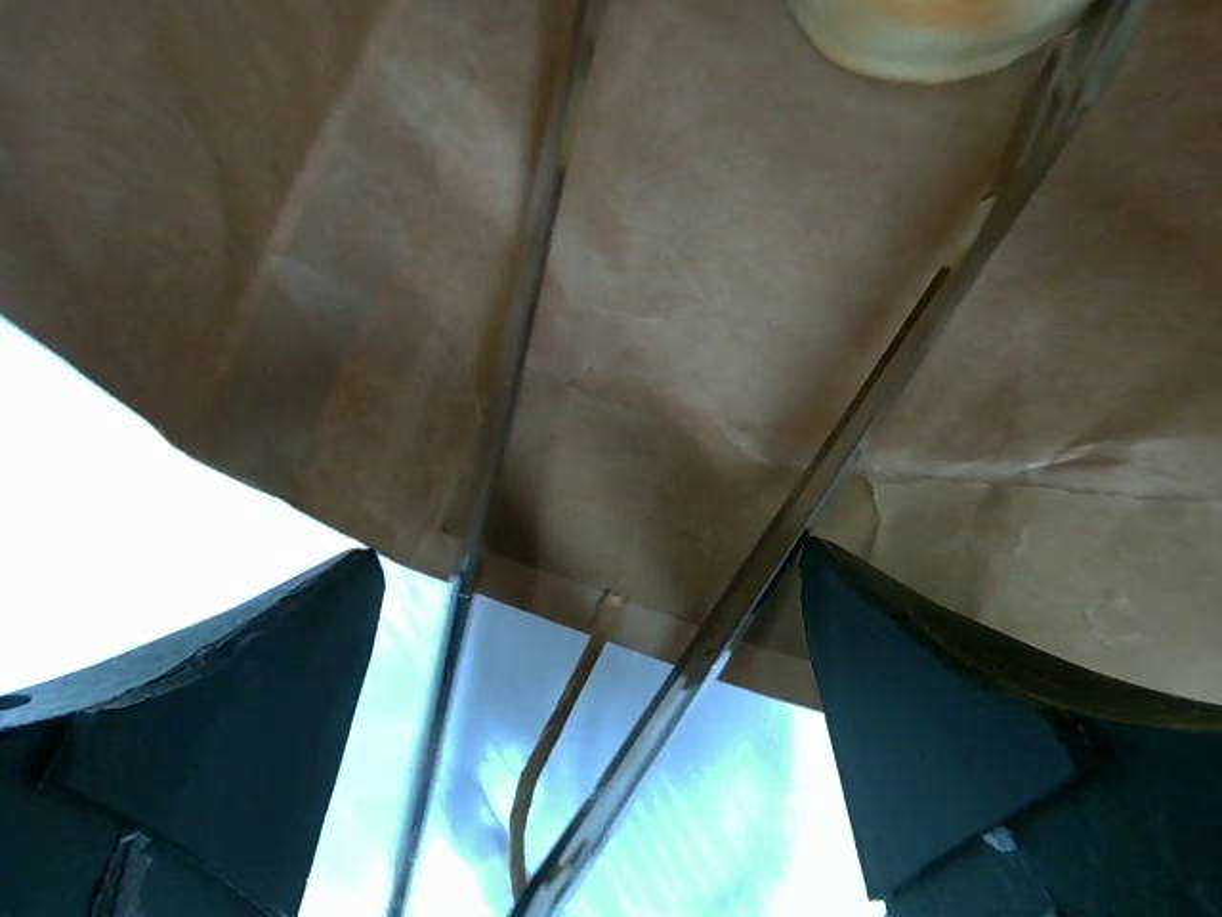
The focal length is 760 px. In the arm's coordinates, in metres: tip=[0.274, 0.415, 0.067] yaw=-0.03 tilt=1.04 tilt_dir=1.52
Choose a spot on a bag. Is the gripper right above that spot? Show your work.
Bag: pixel (669, 287)
Where the gripper would land: (588, 561)
Offset right in the image ≈ 0.015 m
Offset up in the image ≈ 0.051 m
Image right, in the arm's axes = (cos(yaw), sin(yaw)) = (cos(-0.03), sin(-0.03)) = (1.000, -0.030)
Image up, in the arm's axes = (-sin(yaw), cos(yaw)) = (0.030, 1.000)
Move = offset right × image right + offset up × image up = 0.015 × (1.000, -0.030) + 0.051 × (0.030, 1.000) = (0.017, 0.051) m
Target = tip + move = (0.274, 0.415) + (0.017, 0.051) = (0.291, 0.466) m
Length of the move = √(0.017² + 0.051²) = 0.054 m
Lined up (within 0.02 m)? 0.054 ≥ 0.02, so no
